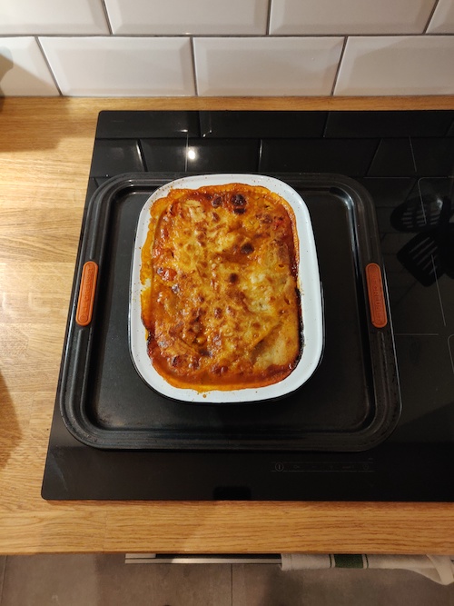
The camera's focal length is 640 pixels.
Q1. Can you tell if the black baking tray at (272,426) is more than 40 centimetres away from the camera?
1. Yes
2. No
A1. 1

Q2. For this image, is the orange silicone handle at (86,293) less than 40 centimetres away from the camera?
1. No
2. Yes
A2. 1

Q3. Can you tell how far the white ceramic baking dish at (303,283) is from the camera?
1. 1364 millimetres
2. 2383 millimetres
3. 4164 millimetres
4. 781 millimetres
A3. 4

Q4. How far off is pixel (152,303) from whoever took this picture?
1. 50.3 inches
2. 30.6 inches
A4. 2

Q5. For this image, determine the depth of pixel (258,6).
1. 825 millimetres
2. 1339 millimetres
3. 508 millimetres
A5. 1

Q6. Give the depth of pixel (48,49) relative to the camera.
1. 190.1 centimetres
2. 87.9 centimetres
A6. 2

